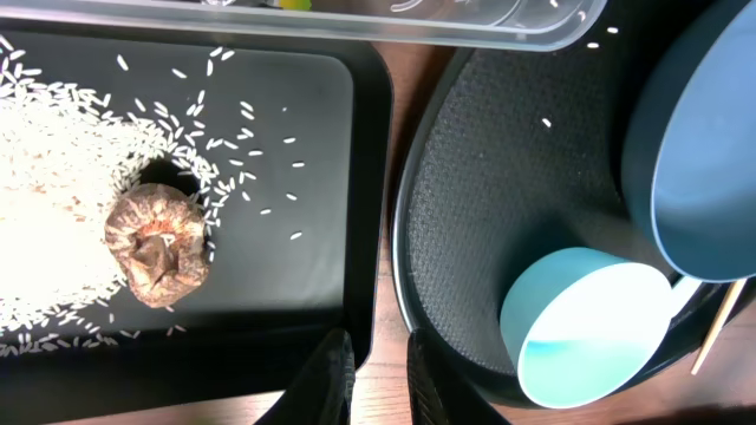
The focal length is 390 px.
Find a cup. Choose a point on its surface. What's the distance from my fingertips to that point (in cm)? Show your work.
Where the fingertips would meet: pixel (376, 348), depth ≈ 9.5 cm
Cup: pixel (592, 302), depth ≈ 28.5 cm
Ahead = object depth - fingertip depth = 28.5 - 9.5 = 19.0 cm
Right of the fingertips ≈ 15.9 cm
Down from the fingertips ≈ 3.3 cm
Straight-line distance = √(ahead² + right² + down²) = √(19.0² + 15.9² + 3.3²) = 25.0 cm
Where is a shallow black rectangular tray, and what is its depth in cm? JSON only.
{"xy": [258, 319], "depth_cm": 24.0}
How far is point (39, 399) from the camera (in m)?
0.200
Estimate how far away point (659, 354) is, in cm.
34.3
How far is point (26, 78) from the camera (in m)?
0.161
